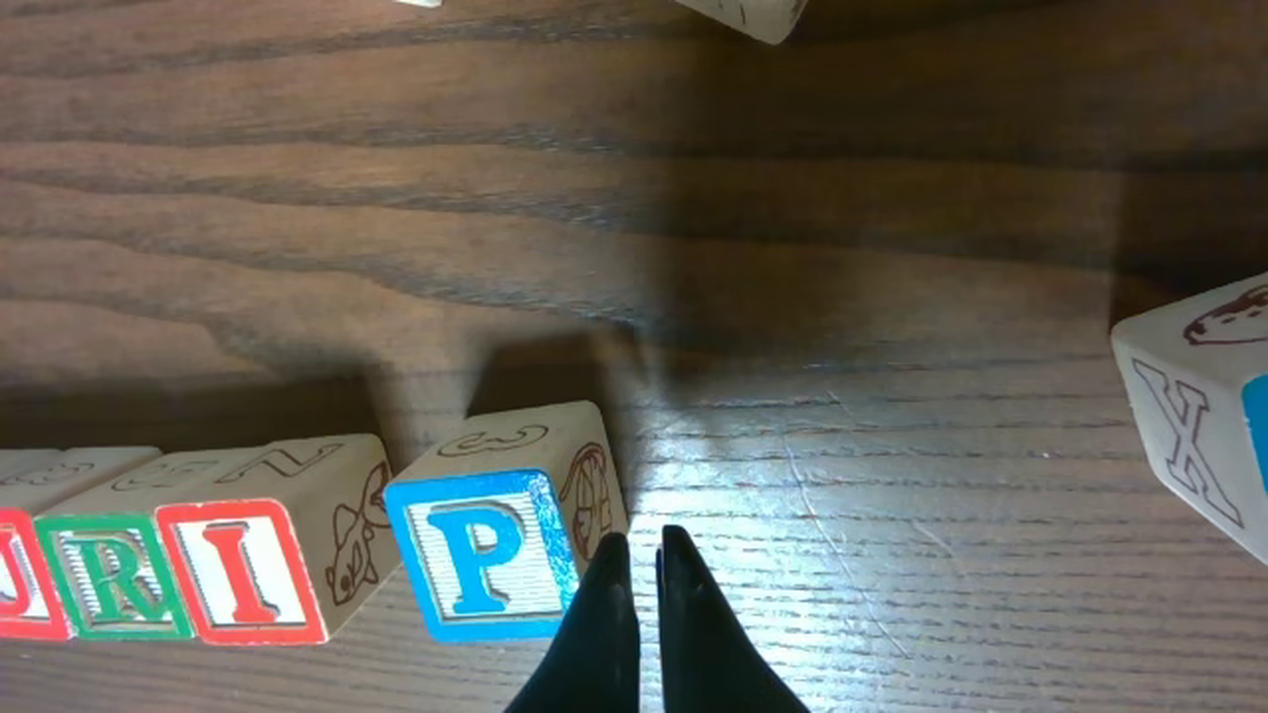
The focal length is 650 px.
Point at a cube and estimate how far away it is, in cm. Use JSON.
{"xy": [504, 504], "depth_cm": 10.0}
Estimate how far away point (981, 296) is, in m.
0.10
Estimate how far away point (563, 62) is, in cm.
11.0
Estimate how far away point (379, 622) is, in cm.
15.1
